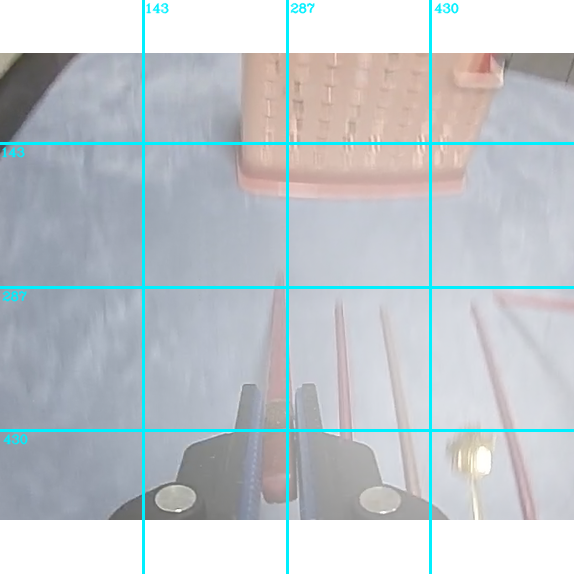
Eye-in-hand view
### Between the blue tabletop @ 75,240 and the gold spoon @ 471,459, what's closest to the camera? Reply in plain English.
The gold spoon.

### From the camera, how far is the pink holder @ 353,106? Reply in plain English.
Close to 32.6 cm.

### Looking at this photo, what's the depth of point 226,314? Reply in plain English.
Maybe 31.0 cm.

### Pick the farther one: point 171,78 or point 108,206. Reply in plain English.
Point 171,78, I'd say.

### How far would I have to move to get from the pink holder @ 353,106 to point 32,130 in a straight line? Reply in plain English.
They're about 29.4 cm apart.

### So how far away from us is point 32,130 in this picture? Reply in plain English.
Close to 41.7 cm.

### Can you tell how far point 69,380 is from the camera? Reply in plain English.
About 27.2 cm.

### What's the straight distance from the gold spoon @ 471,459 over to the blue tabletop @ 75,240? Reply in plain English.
Best guess: 28.8 cm.

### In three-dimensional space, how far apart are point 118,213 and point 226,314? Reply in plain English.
Roughly 11.8 cm.

